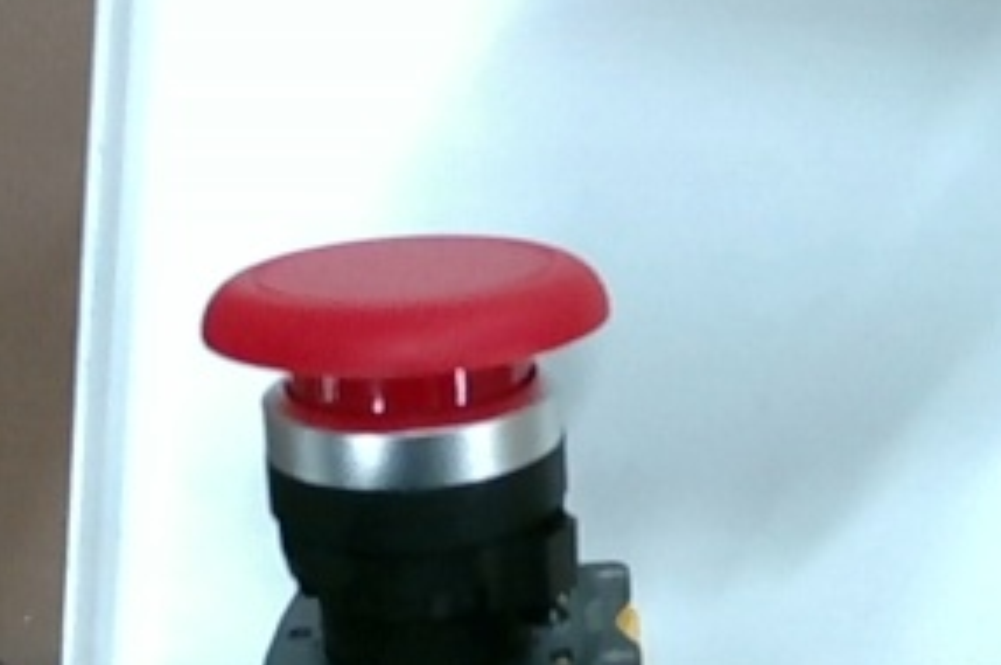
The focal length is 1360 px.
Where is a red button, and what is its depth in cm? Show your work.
Location: (400, 334)
Edges: (212, 344), (603, 321)
Span in pixels = √((603 − 212)² + (344 − 321)²) = 392 px
True span ≈ 3.9 cm
Distance = focal length × true span / span in pixels = 1360 × 3.9 / 392 = 13.5 cm
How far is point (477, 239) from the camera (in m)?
0.153
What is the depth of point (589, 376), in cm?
26.3
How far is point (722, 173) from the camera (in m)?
0.252
